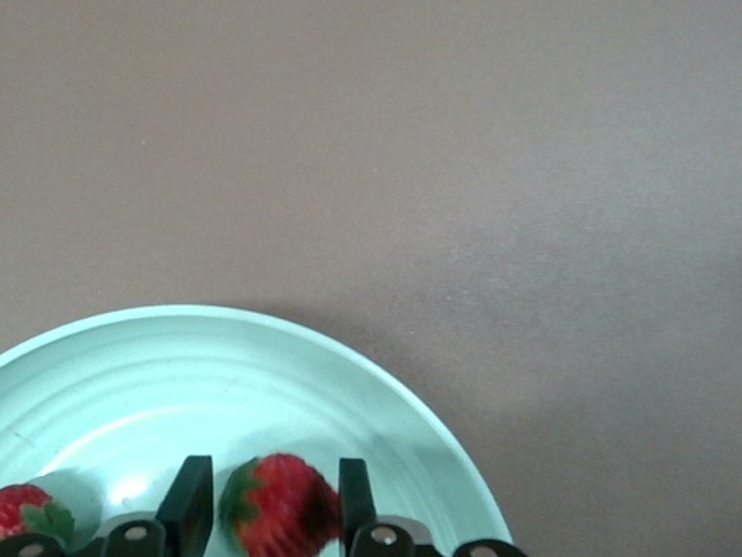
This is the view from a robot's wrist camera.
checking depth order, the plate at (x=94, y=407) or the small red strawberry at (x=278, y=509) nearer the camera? small red strawberry
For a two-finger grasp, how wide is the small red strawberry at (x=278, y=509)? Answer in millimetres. 29
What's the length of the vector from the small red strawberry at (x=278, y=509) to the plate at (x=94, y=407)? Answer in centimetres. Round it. 7
